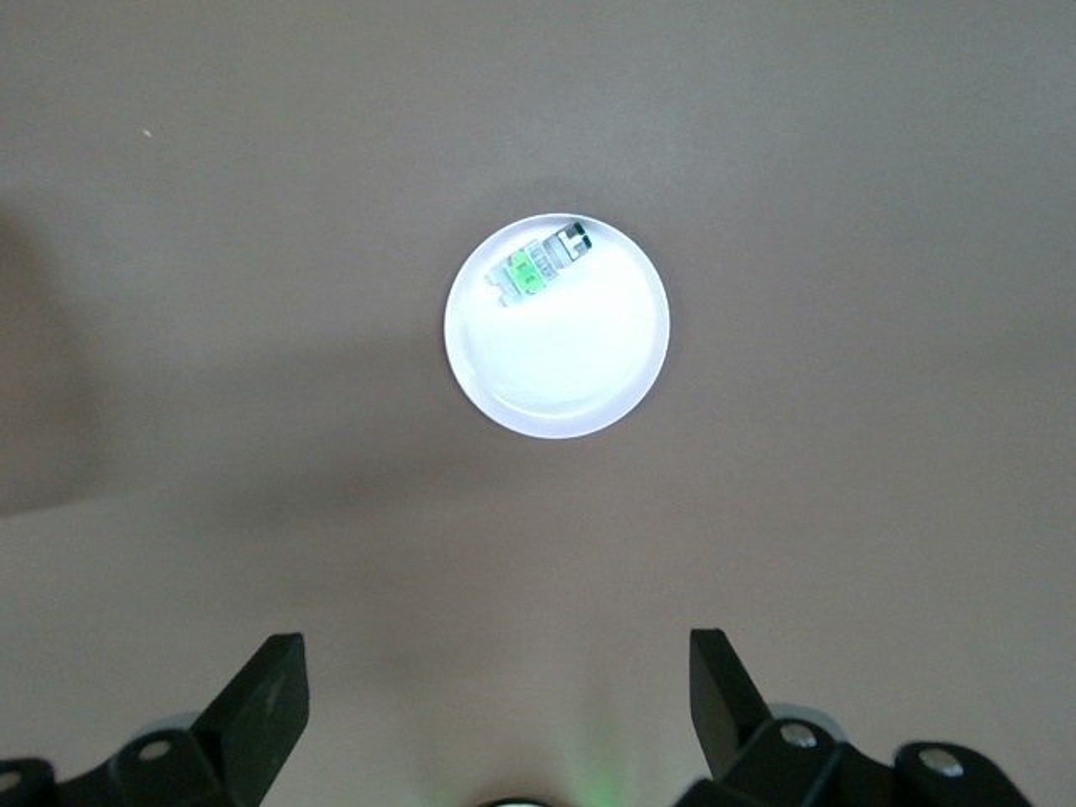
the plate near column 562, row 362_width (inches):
7.3
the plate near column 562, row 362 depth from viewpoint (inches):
21.8
